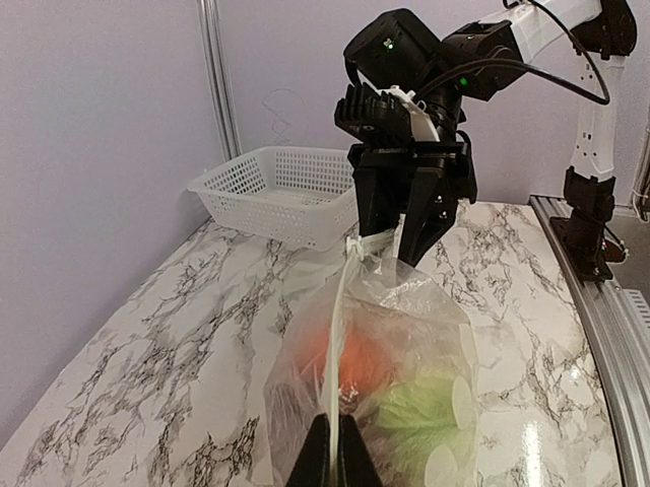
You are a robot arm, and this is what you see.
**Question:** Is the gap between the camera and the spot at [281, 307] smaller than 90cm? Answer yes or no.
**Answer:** yes

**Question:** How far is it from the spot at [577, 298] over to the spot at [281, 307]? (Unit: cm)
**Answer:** That's roughly 43.5cm.

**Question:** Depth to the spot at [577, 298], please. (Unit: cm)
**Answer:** Maybe 41.2cm.

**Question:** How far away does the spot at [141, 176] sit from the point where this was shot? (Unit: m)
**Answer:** 0.557m, roughly.

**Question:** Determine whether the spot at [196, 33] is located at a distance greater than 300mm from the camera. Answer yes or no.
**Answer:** yes

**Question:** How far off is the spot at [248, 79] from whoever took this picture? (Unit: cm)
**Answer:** That's 72.9cm.

